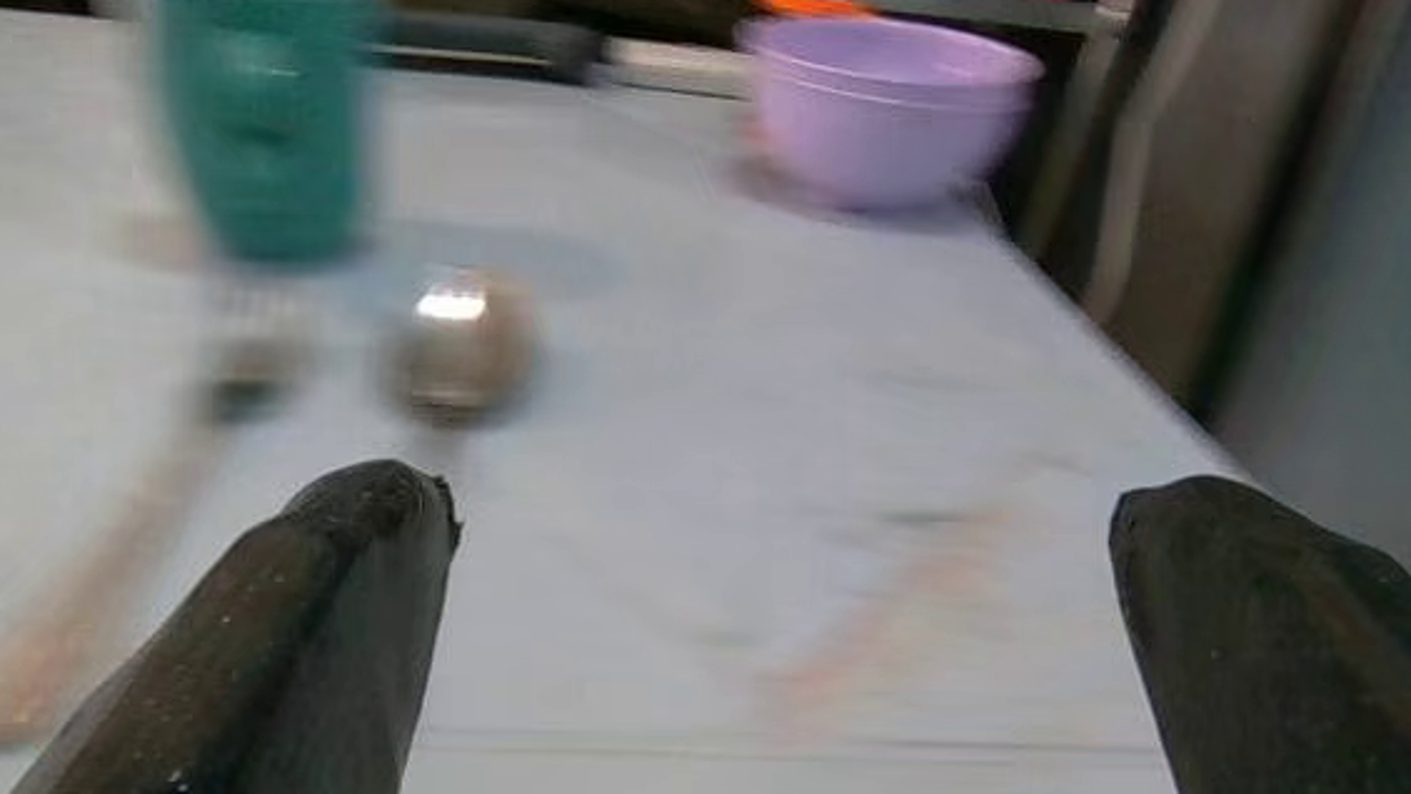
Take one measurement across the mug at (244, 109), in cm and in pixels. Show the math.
True size ≈ 6.3 cm
Endpoints: (164, 102), (362, 121)
Size in pixels = √((362 − 164)² + (121 − 102)²) = 199 px
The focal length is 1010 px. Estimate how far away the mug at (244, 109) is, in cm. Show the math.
Distance = focal length × true size ÷ size in pixels = 1010 × 6.3 ÷ 199 = 32.0 cm
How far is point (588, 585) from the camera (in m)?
0.227
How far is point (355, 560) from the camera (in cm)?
7.6
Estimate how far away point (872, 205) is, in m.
0.511
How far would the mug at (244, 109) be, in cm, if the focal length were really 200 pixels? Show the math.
Distance = focal length × true size ÷ size in pixels = 200 × 6.3 ÷ 199 = 6.3 cm
